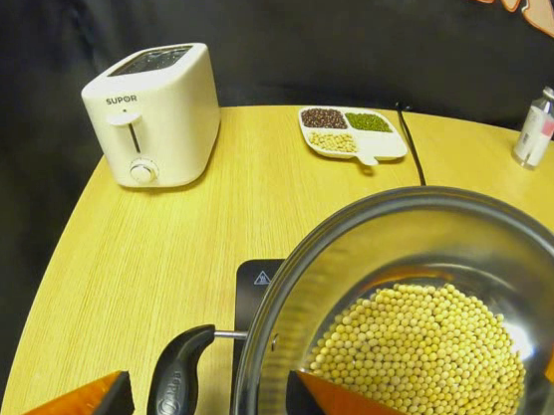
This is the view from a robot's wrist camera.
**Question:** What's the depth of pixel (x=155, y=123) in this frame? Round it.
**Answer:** ~31 centimeters

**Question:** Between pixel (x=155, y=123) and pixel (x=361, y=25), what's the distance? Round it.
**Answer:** ~43 centimeters

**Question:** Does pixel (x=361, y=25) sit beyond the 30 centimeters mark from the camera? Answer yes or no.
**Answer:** yes

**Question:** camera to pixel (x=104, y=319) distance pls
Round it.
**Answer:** ~24 centimeters

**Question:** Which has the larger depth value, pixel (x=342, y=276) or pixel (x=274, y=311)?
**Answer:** pixel (x=342, y=276)

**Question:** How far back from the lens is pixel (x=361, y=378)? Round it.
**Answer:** ~18 centimeters

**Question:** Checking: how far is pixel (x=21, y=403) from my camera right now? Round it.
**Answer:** ~16 centimeters

